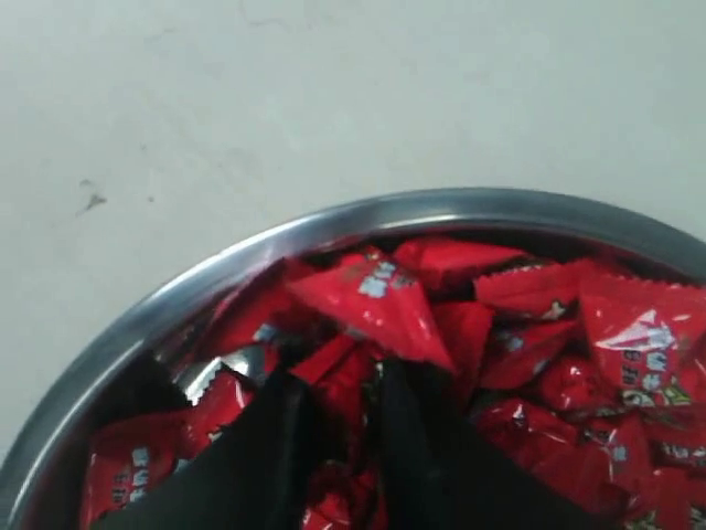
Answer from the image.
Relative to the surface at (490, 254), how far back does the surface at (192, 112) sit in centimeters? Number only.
2.5

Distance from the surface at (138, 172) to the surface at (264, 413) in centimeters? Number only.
8.5

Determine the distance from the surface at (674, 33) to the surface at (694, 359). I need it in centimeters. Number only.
8.9

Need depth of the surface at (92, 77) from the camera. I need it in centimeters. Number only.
13.9

